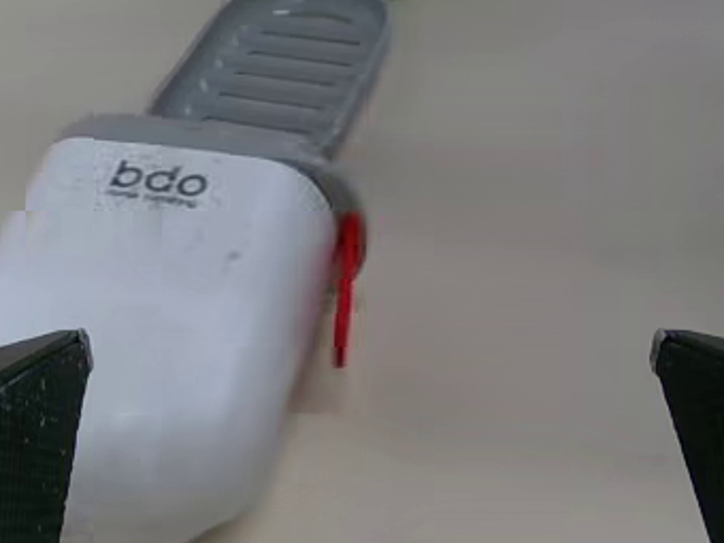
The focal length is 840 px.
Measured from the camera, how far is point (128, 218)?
156 mm

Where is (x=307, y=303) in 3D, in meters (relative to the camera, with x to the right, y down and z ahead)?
(-0.010, 0.006, 0.154)

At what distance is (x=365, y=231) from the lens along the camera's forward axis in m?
0.206

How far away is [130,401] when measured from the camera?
13.2 cm

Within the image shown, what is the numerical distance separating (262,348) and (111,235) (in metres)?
0.038

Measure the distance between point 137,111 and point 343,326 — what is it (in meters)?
0.115

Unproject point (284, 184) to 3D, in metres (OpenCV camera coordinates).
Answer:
(-0.015, -0.017, 0.161)

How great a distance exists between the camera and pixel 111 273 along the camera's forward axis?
148mm

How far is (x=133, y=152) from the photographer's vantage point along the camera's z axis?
0.167 meters

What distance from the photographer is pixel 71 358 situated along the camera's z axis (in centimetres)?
9.4

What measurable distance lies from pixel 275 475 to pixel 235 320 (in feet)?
0.110

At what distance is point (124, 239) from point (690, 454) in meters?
0.102

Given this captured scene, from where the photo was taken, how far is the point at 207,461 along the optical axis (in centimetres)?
12.9

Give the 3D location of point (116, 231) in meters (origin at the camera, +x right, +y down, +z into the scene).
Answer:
(-0.046, -0.008, 0.155)

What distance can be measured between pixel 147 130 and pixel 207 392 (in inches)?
2.55

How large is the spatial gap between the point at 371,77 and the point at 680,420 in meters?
0.150

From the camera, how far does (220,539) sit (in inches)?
5.74

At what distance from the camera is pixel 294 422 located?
0.542ft
